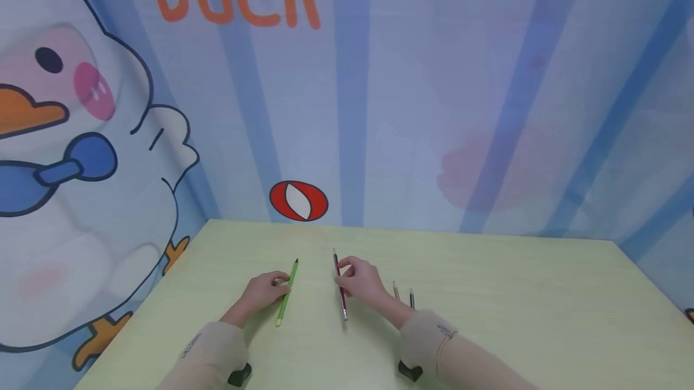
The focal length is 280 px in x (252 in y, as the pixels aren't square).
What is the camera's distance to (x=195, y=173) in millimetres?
648

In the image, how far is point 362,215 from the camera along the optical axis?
685 millimetres

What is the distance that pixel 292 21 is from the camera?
0.429 metres

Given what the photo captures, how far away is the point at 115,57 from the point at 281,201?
1.328 feet

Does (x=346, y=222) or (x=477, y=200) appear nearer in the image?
(x=477, y=200)

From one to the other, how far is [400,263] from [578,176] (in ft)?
1.349

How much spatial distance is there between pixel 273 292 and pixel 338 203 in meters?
0.260

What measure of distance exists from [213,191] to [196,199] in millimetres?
44

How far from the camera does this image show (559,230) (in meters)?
0.669

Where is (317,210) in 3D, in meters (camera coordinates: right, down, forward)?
(-0.074, 0.041, 0.679)

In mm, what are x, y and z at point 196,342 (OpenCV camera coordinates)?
(-194, 209, 359)

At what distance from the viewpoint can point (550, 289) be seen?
51.6cm

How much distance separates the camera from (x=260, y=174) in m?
0.628

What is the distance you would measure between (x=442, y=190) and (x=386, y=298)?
0.992 feet

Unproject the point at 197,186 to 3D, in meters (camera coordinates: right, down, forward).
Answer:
(-0.357, -0.024, 0.664)

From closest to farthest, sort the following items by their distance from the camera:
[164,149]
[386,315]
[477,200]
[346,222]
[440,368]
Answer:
[440,368], [386,315], [164,149], [477,200], [346,222]

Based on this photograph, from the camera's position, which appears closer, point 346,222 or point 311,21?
point 311,21

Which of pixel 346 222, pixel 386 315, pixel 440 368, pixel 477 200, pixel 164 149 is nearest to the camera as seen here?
pixel 440 368

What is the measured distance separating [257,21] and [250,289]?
1.560 ft

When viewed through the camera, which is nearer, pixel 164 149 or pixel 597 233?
pixel 164 149

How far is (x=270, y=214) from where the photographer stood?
70.8 cm

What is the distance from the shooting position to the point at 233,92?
0.513 meters

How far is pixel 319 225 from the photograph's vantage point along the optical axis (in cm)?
71.4
